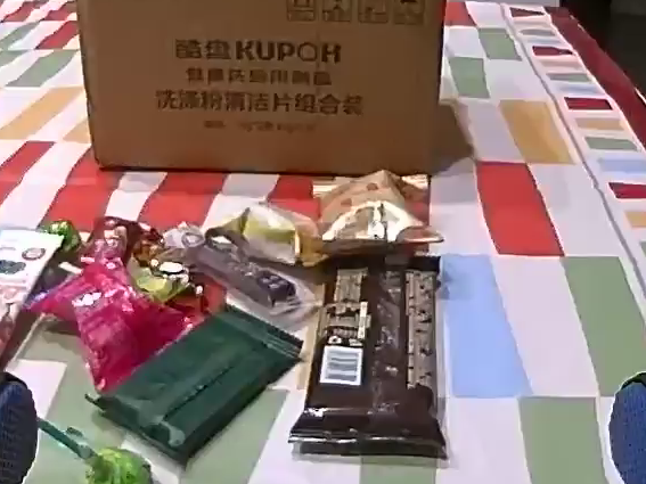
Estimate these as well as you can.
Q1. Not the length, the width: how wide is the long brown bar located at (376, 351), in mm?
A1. About 56 millimetres.

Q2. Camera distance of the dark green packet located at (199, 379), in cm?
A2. 29.6 centimetres or so.

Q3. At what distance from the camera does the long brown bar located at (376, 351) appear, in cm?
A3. I'd estimate 30.6 centimetres.

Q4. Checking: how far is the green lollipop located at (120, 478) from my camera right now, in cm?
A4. It's about 23.3 centimetres away.

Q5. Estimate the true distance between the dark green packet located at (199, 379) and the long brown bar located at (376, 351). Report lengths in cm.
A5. About 7.9 centimetres.

